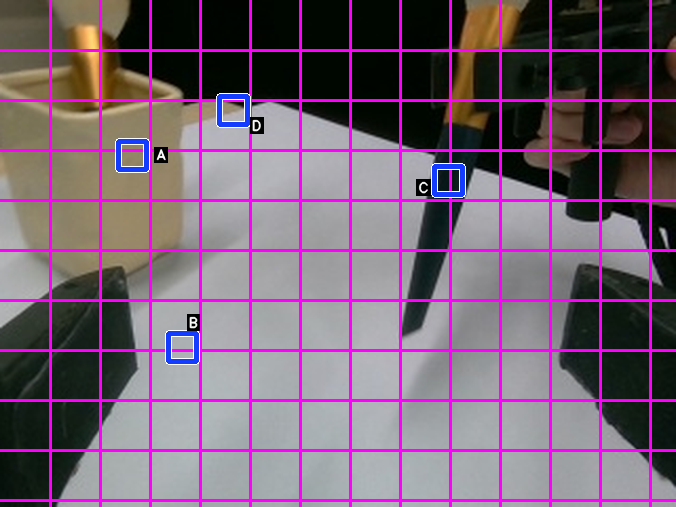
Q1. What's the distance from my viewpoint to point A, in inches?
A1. 9.4 inches

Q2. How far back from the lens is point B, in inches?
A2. 9.6 inches

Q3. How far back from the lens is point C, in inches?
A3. 7.6 inches

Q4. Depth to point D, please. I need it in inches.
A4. 25.3 inches

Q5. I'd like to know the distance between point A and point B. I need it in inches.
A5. 4.3 inches

